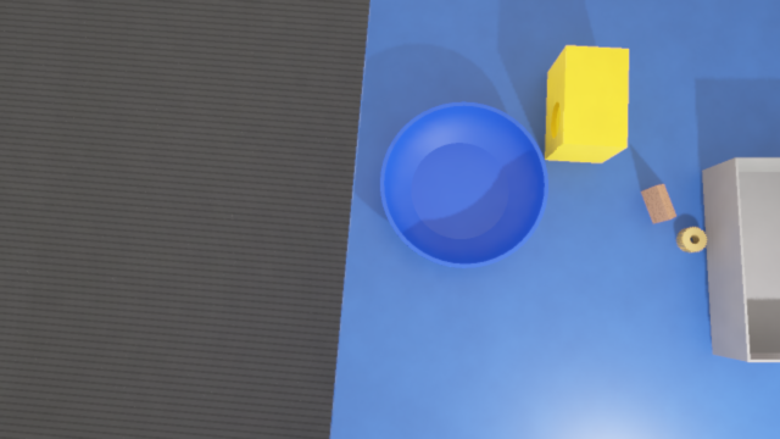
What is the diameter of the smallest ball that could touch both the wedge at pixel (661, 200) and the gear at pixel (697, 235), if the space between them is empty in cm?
~2cm
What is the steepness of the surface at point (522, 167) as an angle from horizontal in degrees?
~46°
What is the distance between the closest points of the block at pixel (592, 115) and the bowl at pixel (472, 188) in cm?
~2cm
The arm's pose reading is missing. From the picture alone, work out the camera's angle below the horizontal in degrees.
~83°
